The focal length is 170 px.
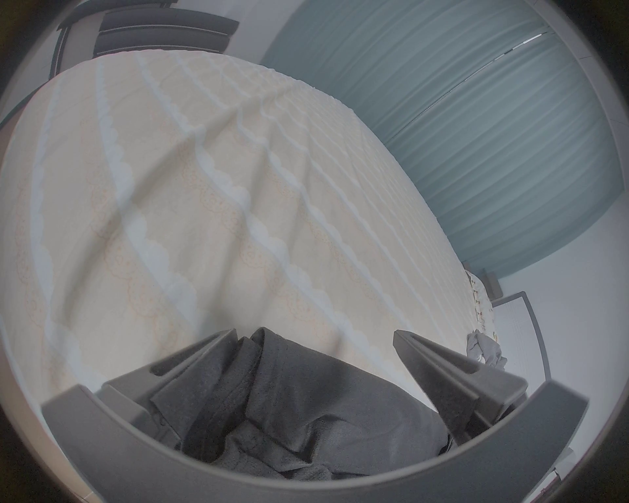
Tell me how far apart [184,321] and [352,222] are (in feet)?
0.699

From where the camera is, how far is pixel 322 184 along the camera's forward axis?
22.3 cm

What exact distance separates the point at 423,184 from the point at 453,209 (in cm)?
34.7

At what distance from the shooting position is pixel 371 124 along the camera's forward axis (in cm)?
114.7

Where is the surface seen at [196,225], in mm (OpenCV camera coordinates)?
(-81, -19, 102)

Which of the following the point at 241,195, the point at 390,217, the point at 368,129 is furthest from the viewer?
the point at 368,129

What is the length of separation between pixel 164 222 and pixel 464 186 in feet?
5.611

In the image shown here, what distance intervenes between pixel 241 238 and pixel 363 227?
178 millimetres

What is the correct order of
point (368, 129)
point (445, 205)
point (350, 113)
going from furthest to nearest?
point (445, 205)
point (368, 129)
point (350, 113)

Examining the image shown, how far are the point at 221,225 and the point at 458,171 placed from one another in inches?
64.32

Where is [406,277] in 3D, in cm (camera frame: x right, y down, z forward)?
(15.9, 4.3, 27.0)

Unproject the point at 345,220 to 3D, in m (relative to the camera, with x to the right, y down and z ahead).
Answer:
(0.042, -0.041, 0.220)

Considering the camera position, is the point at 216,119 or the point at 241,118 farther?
the point at 241,118

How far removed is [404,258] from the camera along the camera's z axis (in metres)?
0.298

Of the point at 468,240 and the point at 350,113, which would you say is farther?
the point at 468,240

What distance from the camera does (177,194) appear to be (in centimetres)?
10.0

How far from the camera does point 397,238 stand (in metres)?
0.314

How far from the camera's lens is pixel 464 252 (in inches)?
51.27

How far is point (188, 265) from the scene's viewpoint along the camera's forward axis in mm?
91

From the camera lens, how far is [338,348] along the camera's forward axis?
0.132 m

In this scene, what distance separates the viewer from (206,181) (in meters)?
0.119

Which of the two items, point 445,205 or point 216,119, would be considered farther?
point 445,205

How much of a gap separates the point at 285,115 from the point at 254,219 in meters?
0.253
